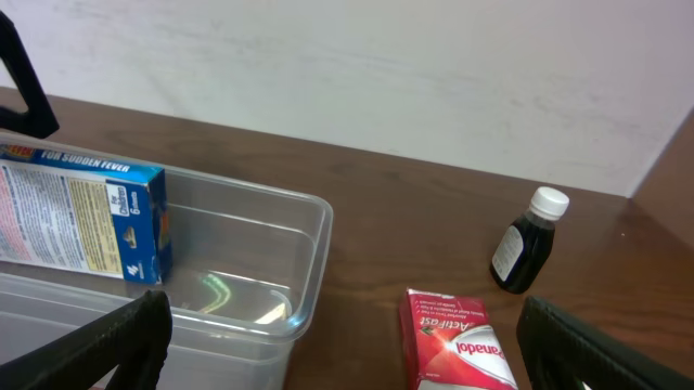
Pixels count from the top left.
Question: Suppose the photo fades out column by column, beginning on the left. Is the blue box at (85, 217) gone before the middle of the picture?
A) no B) yes
Answer: B

Question: Which of the image's two halves, right or left, should you print if you want the red ActiFast box at (453, 355) out of the print?
A) left B) right
Answer: A

Question: Which side of the photo is the red ActiFast box at (453, 355) not on, right or left?
A) left B) right
Answer: A

